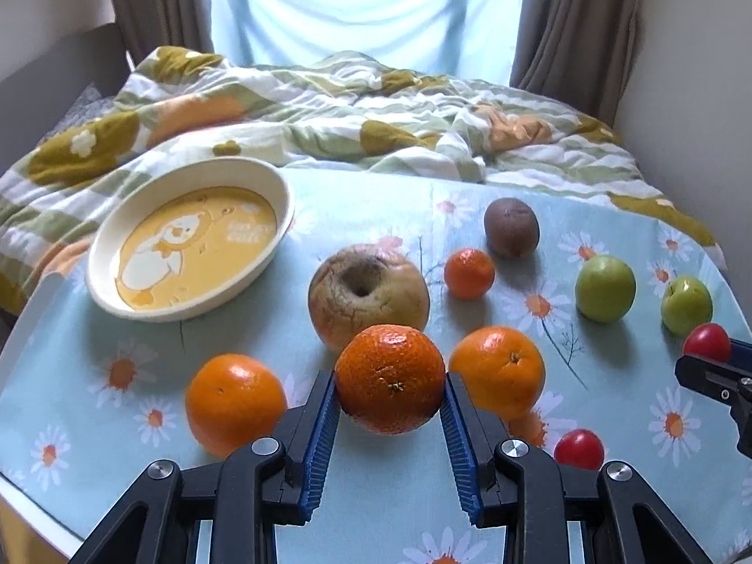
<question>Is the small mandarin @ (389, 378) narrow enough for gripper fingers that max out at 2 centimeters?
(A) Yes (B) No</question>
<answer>(B) No</answer>
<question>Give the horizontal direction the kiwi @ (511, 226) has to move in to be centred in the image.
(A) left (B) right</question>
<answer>(A) left</answer>
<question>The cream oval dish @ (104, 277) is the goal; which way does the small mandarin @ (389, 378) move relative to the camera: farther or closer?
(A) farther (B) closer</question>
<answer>(A) farther</answer>
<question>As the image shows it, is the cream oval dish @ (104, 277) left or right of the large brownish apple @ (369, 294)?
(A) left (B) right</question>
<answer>(A) left</answer>
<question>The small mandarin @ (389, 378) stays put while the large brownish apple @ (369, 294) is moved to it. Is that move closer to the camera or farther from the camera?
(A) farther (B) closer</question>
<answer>(B) closer</answer>
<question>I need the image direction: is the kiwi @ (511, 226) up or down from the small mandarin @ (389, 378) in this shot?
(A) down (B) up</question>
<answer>(B) up</answer>
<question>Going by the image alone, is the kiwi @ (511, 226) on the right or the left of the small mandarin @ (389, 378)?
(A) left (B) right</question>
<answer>(B) right</answer>
